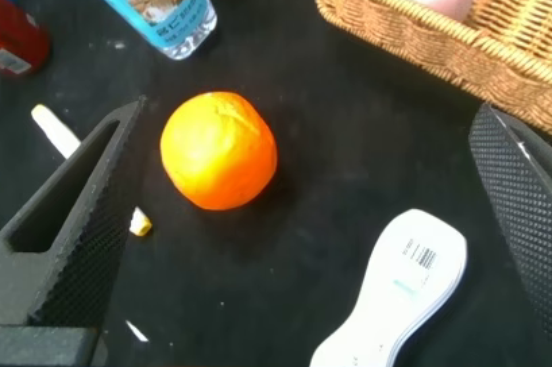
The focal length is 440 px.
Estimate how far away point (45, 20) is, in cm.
41.7
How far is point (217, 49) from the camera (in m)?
0.358
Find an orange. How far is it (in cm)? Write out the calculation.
Pixel: (217, 150)
Edges: (176, 109), (259, 192)
Span in pixels = √((259 - 176)² + (192 - 109)²) = 117 px
True span ≈ 7.4 cm
Distance from the camera = focal length · true span / span in pixels = 440 · 7.4 / 117 = 27.8 cm
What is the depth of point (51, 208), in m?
0.087
